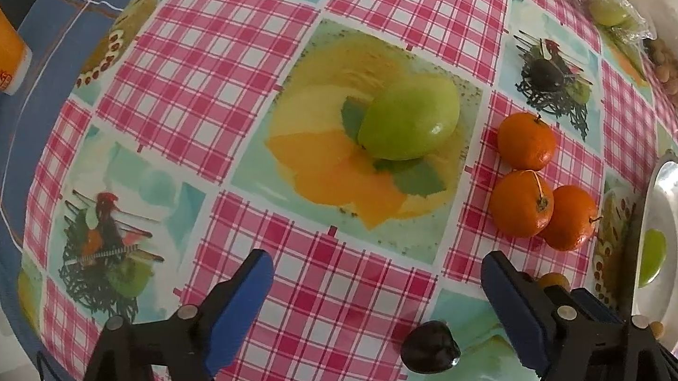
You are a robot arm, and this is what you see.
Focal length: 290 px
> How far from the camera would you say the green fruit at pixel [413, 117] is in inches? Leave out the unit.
4.9
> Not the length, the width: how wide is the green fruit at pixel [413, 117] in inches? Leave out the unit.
1.4
